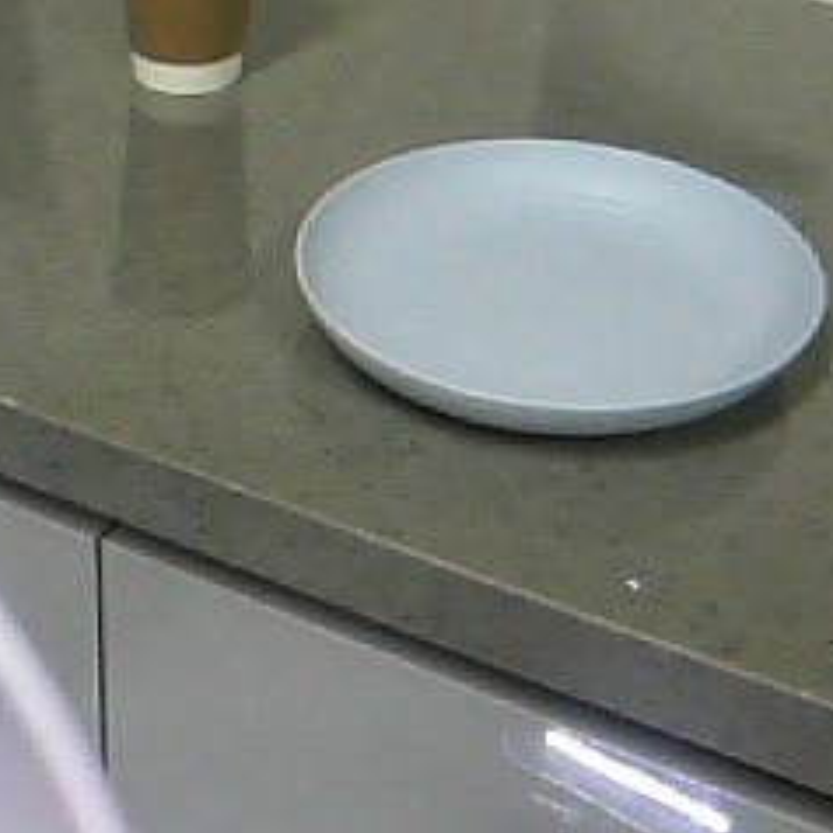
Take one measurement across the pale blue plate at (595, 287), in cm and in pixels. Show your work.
Real span ≈ 21.8 cm
Edge pixels: (302, 287), (824, 287)
Span in pixels = 824 - 302 = 522 px
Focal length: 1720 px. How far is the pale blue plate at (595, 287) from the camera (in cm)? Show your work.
Distance from the camera = focal length · real span / span in pixels = 1720 · 21.8 / 522 = 71.8 cm
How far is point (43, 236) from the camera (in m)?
0.819
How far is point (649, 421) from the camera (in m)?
0.676
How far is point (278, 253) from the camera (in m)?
0.809
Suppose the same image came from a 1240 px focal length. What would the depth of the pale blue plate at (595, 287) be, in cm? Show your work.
Distance from the camera = focal length · real span / span in pixels = 1240 · 21.8 / 522 = 51.8 cm
